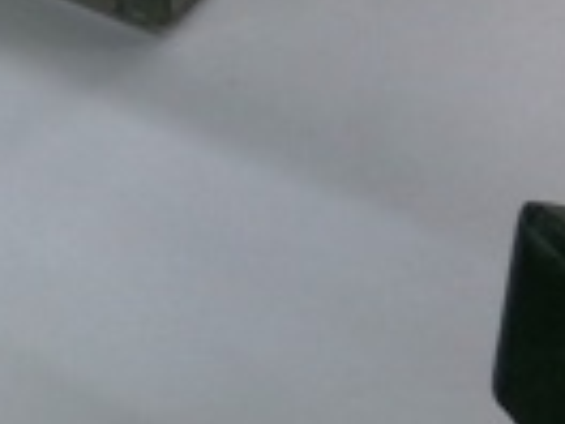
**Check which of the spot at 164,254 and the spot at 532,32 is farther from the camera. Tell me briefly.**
The spot at 532,32, by depth.

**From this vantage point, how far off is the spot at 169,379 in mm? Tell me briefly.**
It's 143 mm away.

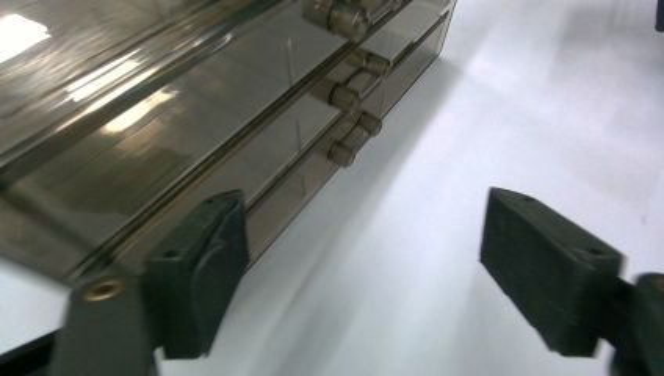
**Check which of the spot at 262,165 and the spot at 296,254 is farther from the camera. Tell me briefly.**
The spot at 296,254, by depth.

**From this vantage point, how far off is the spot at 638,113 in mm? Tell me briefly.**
It's 217 mm away.

